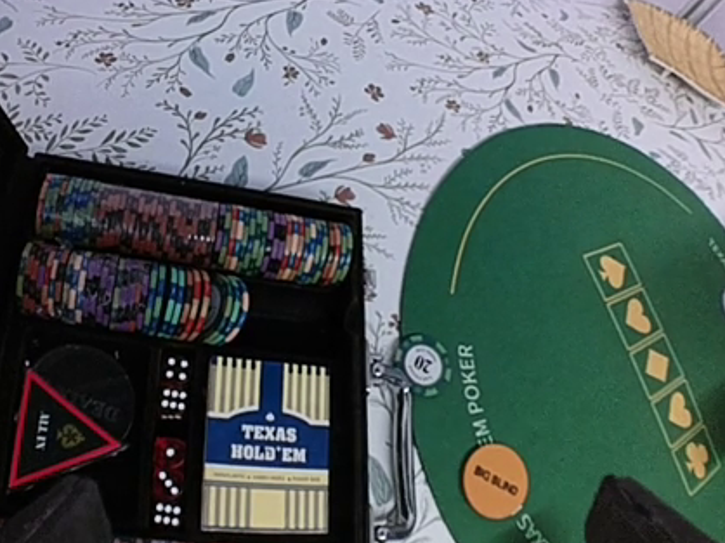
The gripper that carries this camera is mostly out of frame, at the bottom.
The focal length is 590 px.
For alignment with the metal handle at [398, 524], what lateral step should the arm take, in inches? My estimate is 1.1 in right.
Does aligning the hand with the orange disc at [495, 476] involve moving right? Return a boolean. true
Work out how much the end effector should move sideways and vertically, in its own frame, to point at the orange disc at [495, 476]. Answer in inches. Shift 3.7 in right and 8.1 in down.
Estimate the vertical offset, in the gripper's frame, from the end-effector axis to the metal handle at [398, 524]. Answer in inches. Shift 7.9 in down.
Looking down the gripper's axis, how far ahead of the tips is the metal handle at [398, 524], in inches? 5.4 in more.
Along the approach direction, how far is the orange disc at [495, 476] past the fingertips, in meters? The orange disc at [495, 476]: 0.176 m.
